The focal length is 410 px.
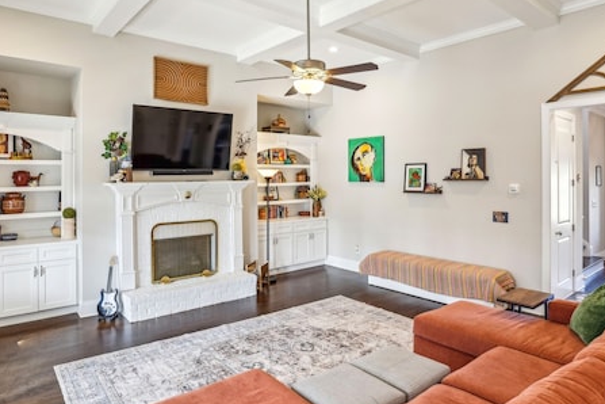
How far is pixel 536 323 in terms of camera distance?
316 cm

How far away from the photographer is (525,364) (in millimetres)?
2555

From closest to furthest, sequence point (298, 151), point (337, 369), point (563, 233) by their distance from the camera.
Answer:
point (337, 369)
point (563, 233)
point (298, 151)

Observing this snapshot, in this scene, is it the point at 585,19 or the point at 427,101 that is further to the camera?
the point at 427,101

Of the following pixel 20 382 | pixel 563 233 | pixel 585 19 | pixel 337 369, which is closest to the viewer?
pixel 337 369

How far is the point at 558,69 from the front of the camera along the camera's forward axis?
4557 millimetres

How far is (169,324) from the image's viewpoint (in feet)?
14.5

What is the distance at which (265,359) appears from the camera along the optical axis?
3.61m

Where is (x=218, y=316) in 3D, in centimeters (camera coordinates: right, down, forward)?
(-96, 130, 470)

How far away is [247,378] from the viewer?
2.24m

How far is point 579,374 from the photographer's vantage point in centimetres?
163

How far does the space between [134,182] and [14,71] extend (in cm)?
188

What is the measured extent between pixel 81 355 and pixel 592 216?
322 inches

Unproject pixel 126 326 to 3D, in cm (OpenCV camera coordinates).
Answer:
(-189, 132, 436)

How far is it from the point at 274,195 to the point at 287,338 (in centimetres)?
331

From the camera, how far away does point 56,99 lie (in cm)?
490

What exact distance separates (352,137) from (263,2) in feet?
10.8

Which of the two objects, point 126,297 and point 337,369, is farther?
point 126,297

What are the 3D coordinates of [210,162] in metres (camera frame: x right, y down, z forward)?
(-1.24, -0.54, 5.42)

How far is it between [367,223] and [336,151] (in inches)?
53.3

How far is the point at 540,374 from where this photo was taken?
8.02 feet

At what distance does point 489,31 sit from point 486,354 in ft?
12.8

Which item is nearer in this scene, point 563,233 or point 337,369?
point 337,369
